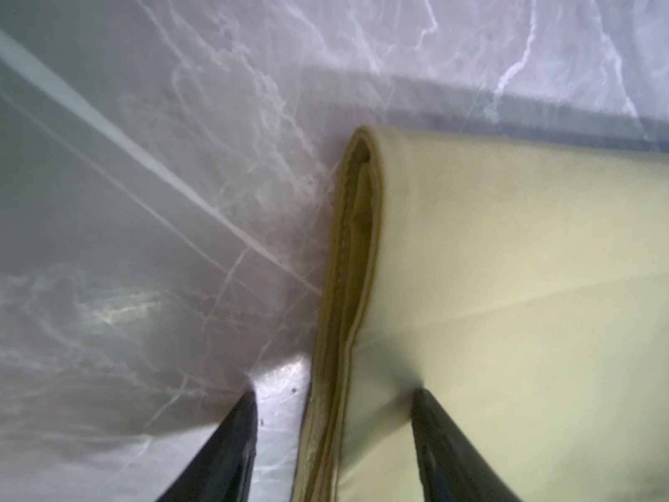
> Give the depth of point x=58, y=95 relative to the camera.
roughly 6.4 centimetres
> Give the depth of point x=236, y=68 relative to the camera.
roughly 7.2 centimetres
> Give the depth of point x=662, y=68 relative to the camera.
roughly 11.5 centimetres
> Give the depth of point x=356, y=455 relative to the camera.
roughly 9.8 centimetres
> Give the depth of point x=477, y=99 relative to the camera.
roughly 9.4 centimetres
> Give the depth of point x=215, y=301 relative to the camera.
roughly 8.6 centimetres
